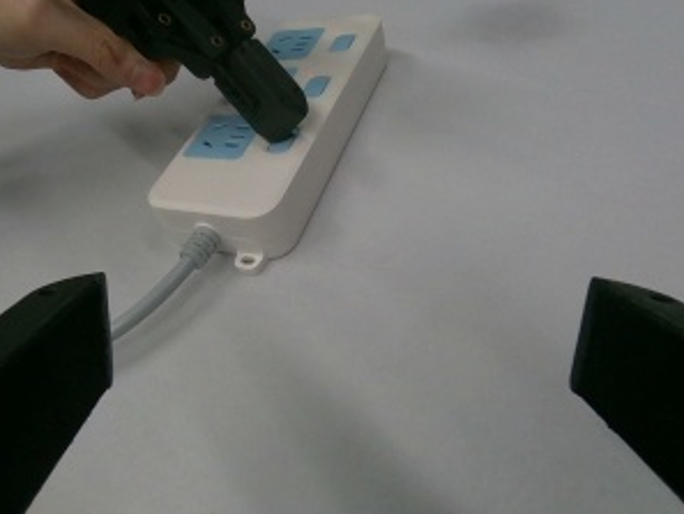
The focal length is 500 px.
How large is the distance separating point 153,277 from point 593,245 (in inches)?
7.32

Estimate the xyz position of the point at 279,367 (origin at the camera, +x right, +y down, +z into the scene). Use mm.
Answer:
(-24, 41, 187)

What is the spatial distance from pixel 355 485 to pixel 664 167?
0.170 metres

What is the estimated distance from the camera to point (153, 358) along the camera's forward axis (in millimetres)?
201

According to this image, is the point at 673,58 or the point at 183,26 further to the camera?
the point at 673,58

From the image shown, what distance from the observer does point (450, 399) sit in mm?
166

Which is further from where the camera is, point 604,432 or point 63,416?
point 604,432

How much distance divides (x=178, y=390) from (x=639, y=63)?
26.0 cm

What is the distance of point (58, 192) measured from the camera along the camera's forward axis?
298 mm

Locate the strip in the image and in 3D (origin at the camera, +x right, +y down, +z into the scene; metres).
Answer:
(263, 194), at (-0.033, -0.026, 0.207)

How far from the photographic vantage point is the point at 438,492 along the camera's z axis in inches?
5.89

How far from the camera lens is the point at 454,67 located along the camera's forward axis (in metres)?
0.286

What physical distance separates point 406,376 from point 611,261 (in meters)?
0.084

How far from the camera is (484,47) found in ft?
0.960

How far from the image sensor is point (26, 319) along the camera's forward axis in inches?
2.78

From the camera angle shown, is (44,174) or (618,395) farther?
(44,174)

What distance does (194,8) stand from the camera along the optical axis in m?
0.202

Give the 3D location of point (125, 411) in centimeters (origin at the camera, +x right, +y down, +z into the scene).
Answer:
(-8.4, 6.0, 18.8)
